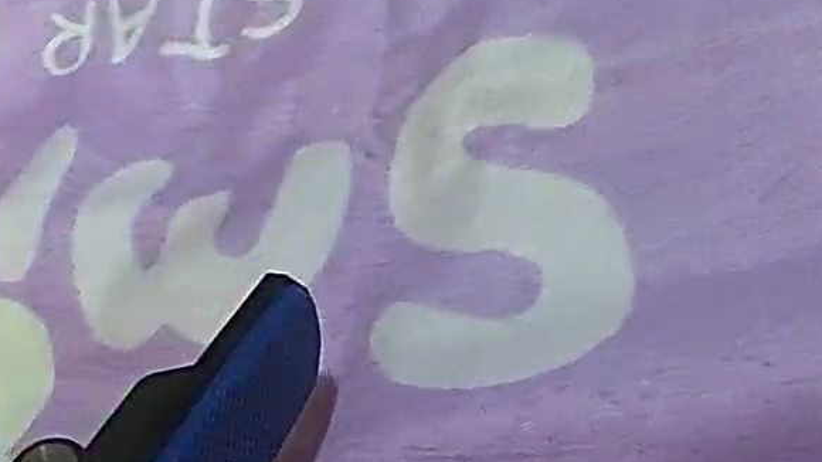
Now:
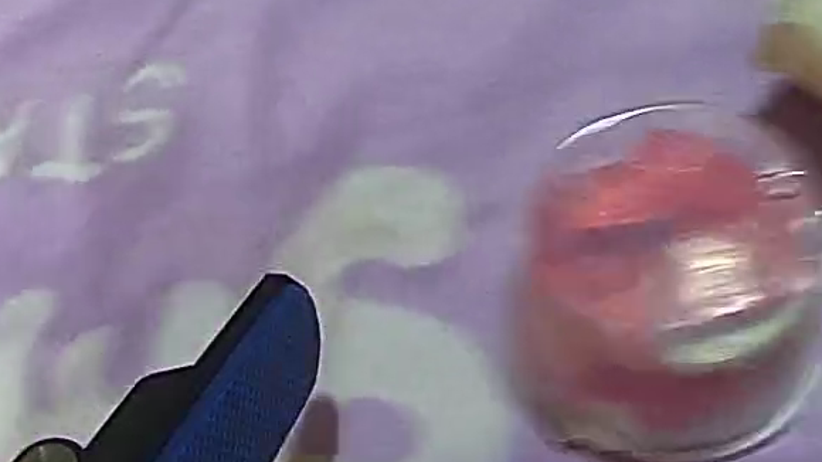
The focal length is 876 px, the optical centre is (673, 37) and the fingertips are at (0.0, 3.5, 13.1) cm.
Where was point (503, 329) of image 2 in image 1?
[632, 182]
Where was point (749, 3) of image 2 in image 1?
out of view
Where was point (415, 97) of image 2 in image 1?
out of view
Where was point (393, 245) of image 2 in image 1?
[522, 110]
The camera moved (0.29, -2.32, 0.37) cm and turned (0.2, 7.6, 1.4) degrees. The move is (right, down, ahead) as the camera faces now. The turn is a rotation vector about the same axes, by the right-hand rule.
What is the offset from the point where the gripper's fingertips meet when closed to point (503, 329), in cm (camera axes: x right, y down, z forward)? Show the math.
In image 1: (632, 182)
Lens distortion: too large to triangulate
Estimated depth ≈ 13.7 cm
Right of the camera ≈ -2.8 cm
Down from the camera ≈ 4.8 cm
Offset = (right, down, depth) - fingertips = (-2.8, 4.8, 13.7) - (0.0, 3.5, 13.1) = (-2.8, 1.3, 0.6) cm
Is that point where the fingertips would close? maybe
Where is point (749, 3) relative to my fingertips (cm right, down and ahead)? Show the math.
In image 1: out of view, so can't triangulate
Estimated depth ≈ 18.2 cm
Right of the camera = (x - centre x) * depth / focal length = (749 - 673) * 18.2 / 876 = 1.6 cm
Down from the camera = (y - centre y) * depth / focal length = (3 - 37) * 18.2 / 876 = -0.7 cm
Offset = (right, down, depth) - fingertips = (1.6, -0.7, 18.2) - (0.0, 3.5, 13.1) = (1.6, -4.2, 5.1) cm
Is that point where the fingertips would close? no
